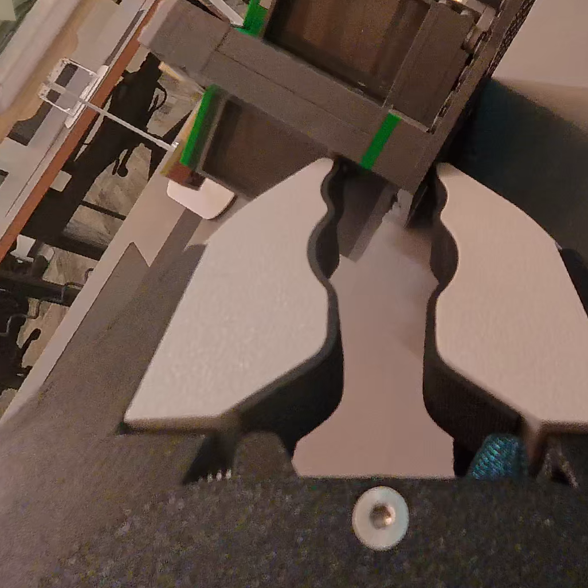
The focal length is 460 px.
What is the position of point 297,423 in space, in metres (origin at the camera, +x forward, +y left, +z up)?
(0.078, -0.002, -0.018)

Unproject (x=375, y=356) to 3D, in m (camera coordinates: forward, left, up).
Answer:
(0.228, -0.041, -0.027)

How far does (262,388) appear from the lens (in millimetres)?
72

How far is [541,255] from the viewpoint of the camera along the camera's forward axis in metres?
0.08

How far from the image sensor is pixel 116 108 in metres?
1.67

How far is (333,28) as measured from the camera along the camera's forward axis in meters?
0.13

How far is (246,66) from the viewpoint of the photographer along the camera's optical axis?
11.8cm

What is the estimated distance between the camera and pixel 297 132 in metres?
0.12

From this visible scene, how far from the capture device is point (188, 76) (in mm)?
130

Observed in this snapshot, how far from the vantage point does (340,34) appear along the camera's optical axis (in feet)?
0.42

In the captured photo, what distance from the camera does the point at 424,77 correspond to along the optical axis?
119 millimetres

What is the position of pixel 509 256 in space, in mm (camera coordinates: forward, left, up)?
(85, -43, 8)
